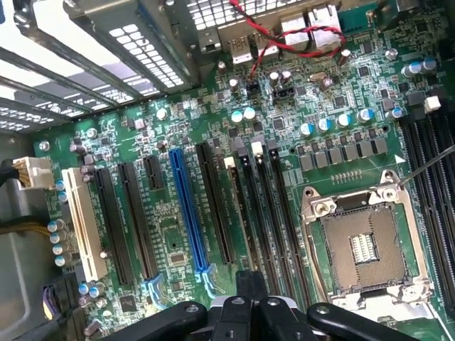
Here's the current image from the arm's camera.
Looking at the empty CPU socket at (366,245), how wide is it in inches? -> Approximately 1.9 inches.
